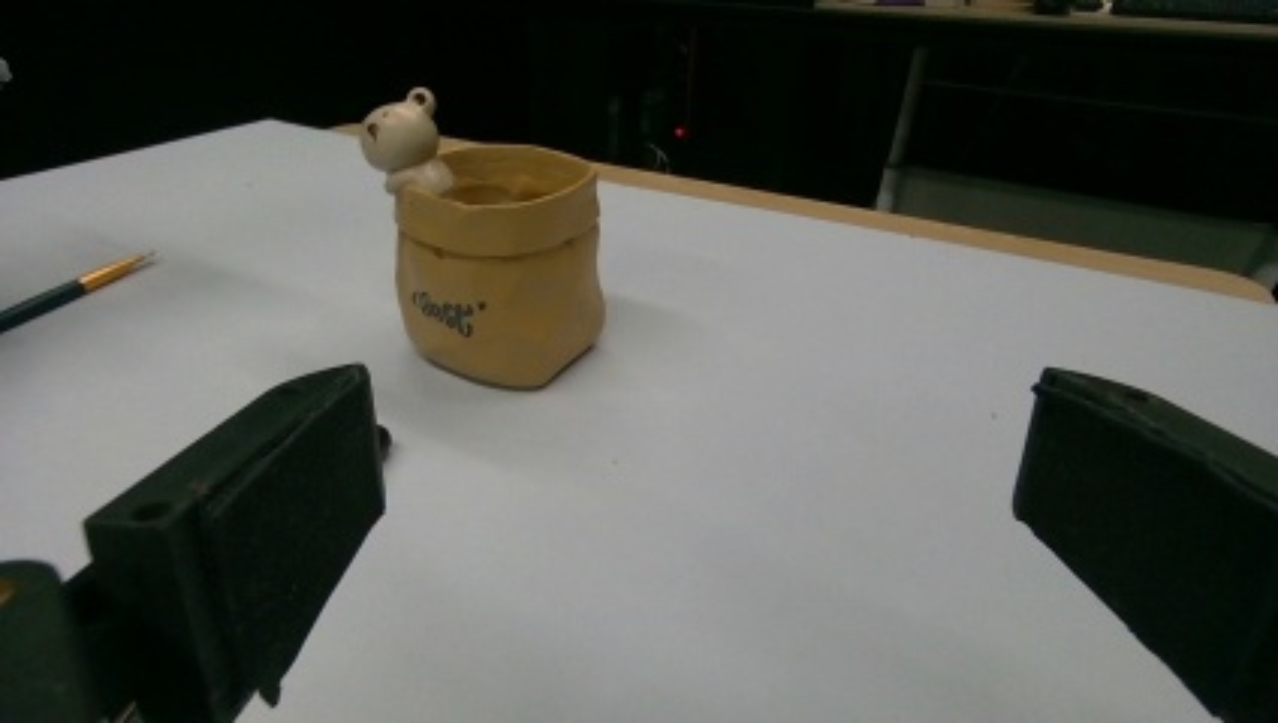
- Does the tan pot measure less than 18 cm from side to side?
[A] No [B] Yes
- [B]
- how far the tan pot seen at (498,239) from the pencil seen at (103,275)
[A] 25.5 cm [B] 8.6 cm [C] 14.8 cm [D] 5.0 cm
- [A]
- Guess how far the pencil is from the lens.
[A] 72.8 cm [B] 33.5 cm [C] 7.1 cm [D] 15.4 cm
- [B]
